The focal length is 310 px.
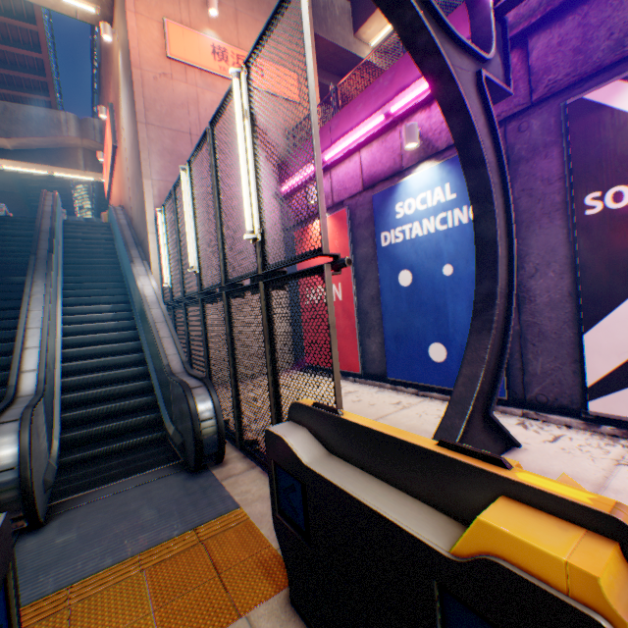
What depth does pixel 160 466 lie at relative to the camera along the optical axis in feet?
14.7

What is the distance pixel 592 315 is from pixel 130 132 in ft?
40.3

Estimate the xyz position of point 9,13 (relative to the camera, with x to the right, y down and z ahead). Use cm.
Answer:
(-1291, -1274, 1330)

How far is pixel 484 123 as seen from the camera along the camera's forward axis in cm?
405

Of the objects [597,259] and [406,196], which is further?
[406,196]

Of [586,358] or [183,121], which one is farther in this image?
[183,121]

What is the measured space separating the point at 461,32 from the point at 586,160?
336 cm

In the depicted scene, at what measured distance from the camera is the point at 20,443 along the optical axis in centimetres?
317

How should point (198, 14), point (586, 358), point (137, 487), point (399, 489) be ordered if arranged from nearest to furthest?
point (399, 489), point (137, 487), point (586, 358), point (198, 14)

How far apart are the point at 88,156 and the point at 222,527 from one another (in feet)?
85.2

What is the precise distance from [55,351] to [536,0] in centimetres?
957

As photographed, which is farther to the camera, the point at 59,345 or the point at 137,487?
the point at 59,345

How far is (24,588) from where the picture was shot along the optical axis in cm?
256

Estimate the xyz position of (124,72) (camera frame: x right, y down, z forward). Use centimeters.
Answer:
(-596, -759, 985)

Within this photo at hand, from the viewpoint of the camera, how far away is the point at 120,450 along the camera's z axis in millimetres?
5090

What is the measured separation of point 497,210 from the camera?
13.7 feet

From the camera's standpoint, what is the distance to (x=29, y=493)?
310cm

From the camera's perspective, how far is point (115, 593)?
243 centimetres

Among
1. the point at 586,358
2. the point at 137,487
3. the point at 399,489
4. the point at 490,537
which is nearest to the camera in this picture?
the point at 490,537

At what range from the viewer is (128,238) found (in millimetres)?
9633

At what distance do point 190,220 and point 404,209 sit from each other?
4285 mm

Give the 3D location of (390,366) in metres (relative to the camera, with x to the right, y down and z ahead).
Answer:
(1.77, 1.22, 7.32)

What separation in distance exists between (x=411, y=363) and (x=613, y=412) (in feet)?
10.6
